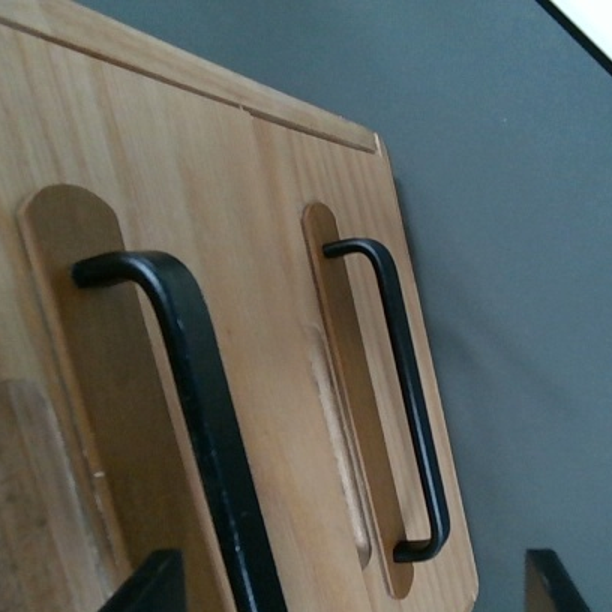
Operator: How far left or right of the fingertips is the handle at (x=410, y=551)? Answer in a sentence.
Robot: The left-right offset of the handle at (x=410, y=551) with respect to the end effector is 2.2 centimeters to the right.
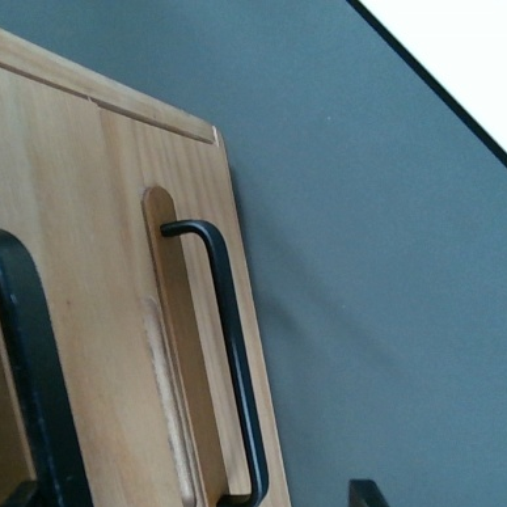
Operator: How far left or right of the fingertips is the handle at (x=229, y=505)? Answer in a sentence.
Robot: The left-right offset of the handle at (x=229, y=505) with respect to the end effector is 1.1 centimeters to the right.
